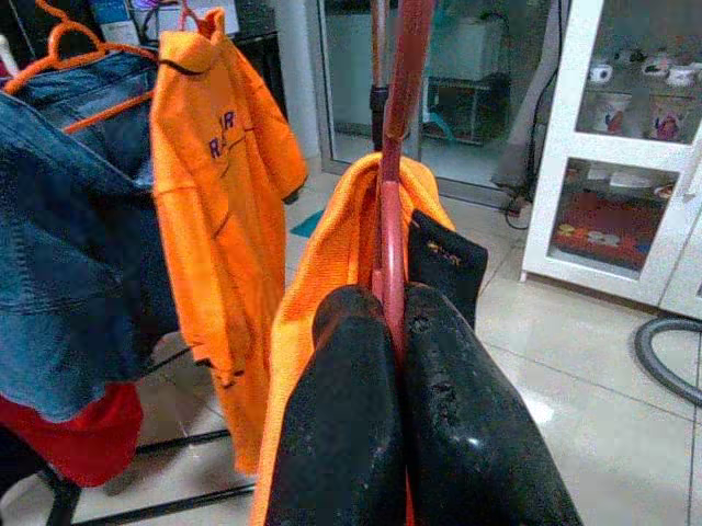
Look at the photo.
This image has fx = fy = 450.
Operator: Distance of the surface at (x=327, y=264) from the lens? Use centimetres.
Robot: 13.3 centimetres
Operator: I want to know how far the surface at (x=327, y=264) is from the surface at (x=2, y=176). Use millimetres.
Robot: 412 millimetres
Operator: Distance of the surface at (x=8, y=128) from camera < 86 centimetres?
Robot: yes
